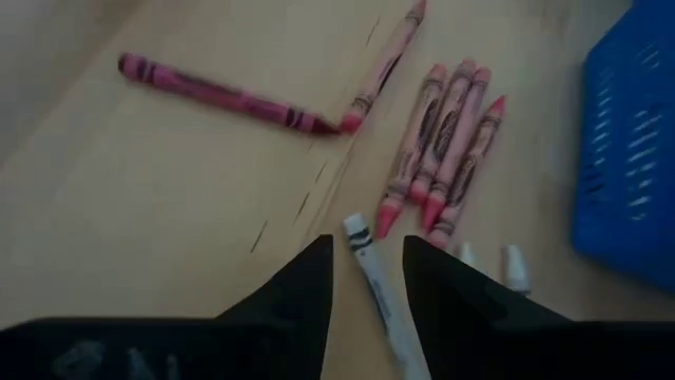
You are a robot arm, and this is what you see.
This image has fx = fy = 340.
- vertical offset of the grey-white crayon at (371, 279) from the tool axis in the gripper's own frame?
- down: 2.2 cm
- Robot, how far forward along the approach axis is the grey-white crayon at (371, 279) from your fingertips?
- 1.8 cm
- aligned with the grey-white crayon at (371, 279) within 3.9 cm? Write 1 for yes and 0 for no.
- 1
